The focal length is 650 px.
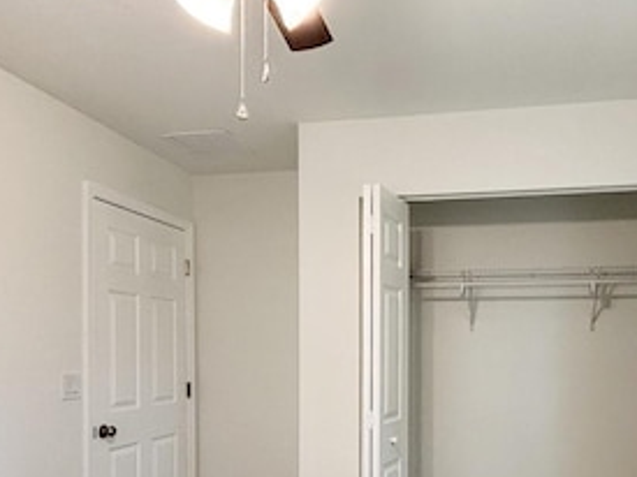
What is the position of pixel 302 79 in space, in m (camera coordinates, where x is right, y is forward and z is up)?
(-0.05, 2.81, 0.61)

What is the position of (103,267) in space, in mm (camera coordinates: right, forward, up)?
(-1026, 3347, -172)

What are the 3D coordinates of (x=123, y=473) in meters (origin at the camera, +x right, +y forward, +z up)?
(-0.99, 3.33, -1.22)

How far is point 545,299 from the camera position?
3.51 m

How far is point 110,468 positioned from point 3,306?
3.30ft

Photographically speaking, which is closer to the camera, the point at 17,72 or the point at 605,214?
the point at 17,72

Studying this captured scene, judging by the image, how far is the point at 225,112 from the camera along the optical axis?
321cm

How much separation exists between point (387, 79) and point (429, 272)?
132 centimetres

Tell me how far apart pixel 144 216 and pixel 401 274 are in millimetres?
1488

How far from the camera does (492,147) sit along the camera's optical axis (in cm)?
302

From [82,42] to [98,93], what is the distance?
19.3 inches

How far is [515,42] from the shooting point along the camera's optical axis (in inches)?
94.1

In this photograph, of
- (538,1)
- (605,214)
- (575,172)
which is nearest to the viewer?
(538,1)

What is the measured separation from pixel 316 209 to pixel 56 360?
134 cm

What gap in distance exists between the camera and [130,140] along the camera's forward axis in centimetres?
366

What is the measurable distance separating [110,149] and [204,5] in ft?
7.07

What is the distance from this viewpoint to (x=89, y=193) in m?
3.30

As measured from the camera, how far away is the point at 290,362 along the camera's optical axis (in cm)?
391

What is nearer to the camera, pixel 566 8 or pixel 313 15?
pixel 313 15

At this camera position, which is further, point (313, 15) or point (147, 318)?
point (147, 318)

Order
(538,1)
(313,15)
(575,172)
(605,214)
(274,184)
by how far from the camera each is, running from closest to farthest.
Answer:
(313,15) → (538,1) → (575,172) → (605,214) → (274,184)

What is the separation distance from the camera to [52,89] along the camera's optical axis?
306 centimetres

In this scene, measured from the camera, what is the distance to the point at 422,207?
3783 mm
